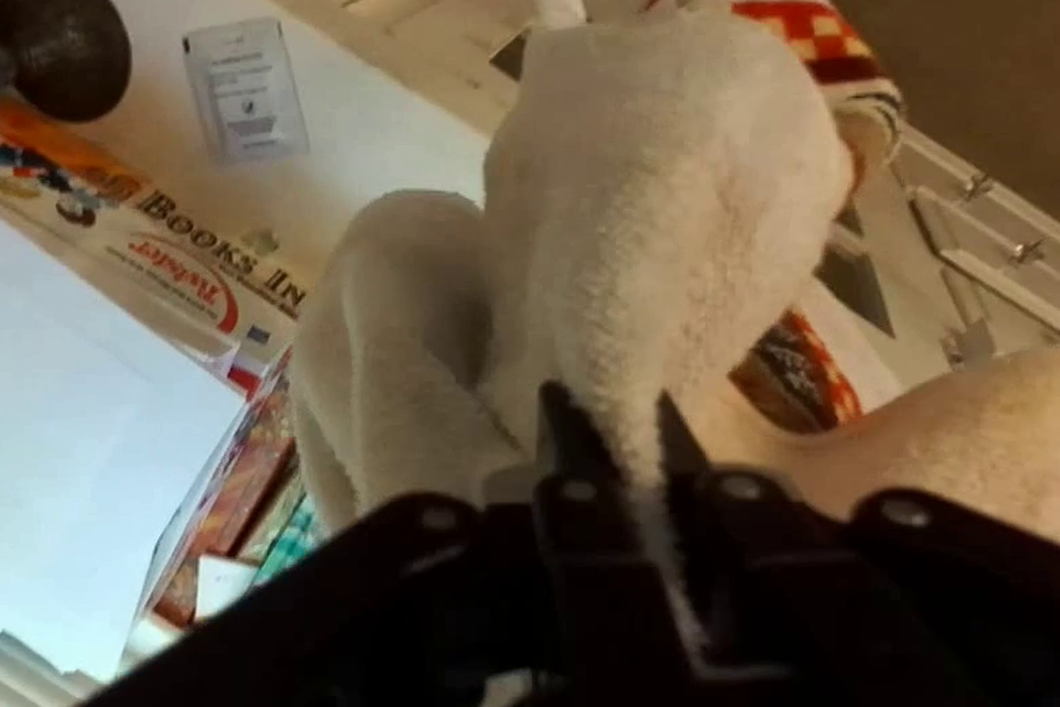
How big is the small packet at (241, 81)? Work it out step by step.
Real span ≈ 8.1 cm
Endpoints: (228, 24), (261, 160)
Span in the image = √((261 - 228)² + (160 - 24)²) = 140 px
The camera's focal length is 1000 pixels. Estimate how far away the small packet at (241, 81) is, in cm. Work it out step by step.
Depth = focal length × real span / span in the image = 1000 × 8.1 / 140 = 57.9 cm
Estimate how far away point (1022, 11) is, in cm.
140.0
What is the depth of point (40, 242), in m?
0.537
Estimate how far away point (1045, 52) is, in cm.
141.3
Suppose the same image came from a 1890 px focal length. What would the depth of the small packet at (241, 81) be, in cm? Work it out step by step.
Depth = focal length × real span / span in the image = 1890 × 8.1 / 140 = 109.3 cm
